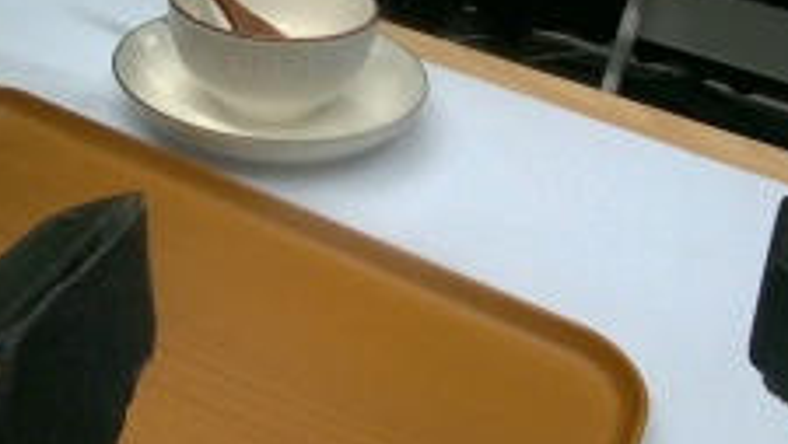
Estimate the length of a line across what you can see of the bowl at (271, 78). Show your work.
Real size ≈ 10.0 cm
Edge pixels: (176, 41), (372, 41)
Size in the image = 372 - 176 = 196 px
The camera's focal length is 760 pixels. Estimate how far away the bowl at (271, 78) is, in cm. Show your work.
Depth = focal length * real size / size in the image = 760 * 10.0 / 196 = 38.8 cm
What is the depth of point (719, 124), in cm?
191.4
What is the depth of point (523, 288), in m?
0.35
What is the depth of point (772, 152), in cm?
53.5
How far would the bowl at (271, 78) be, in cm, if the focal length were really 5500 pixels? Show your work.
Depth = focal length * real size / size in the image = 5500 * 10.0 / 196 = 280.6 cm
